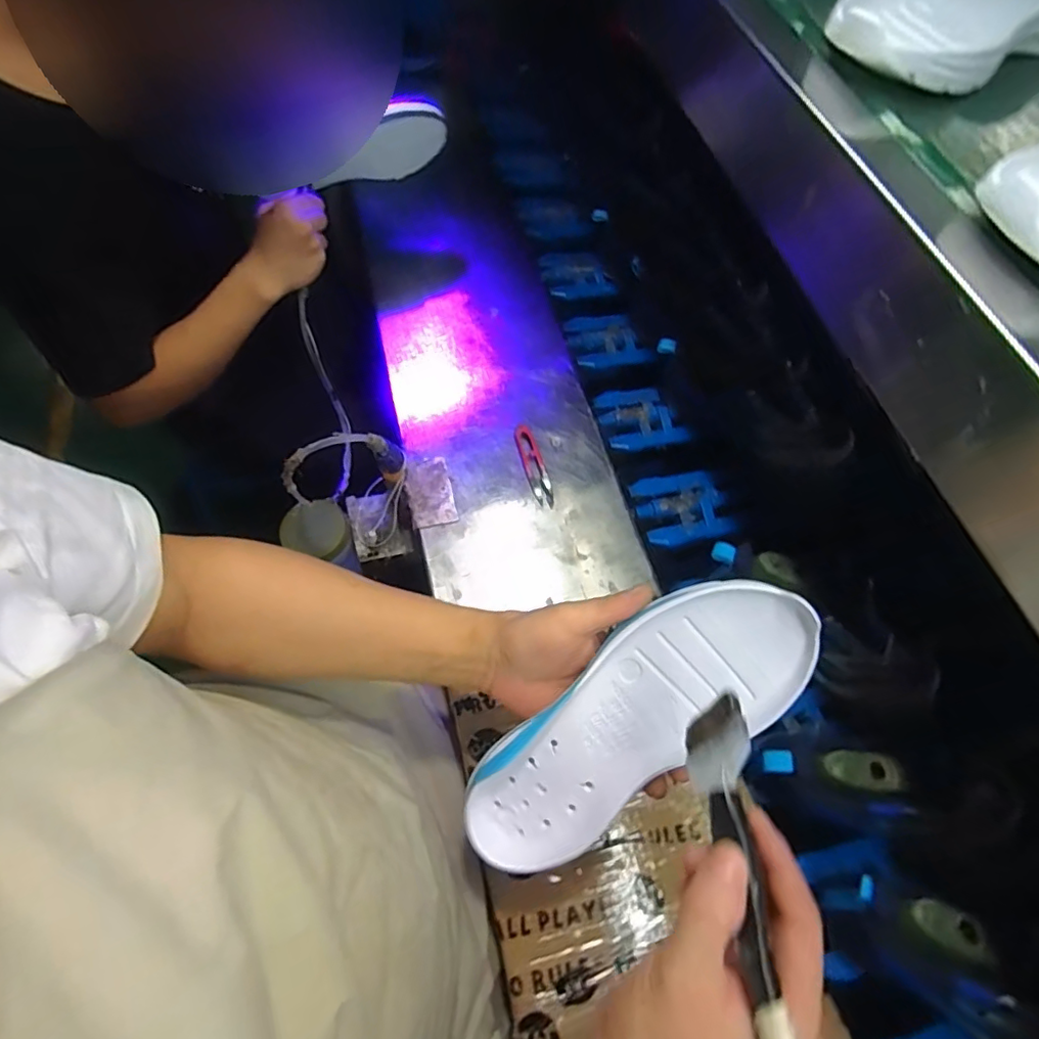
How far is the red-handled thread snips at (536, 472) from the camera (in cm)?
66.9
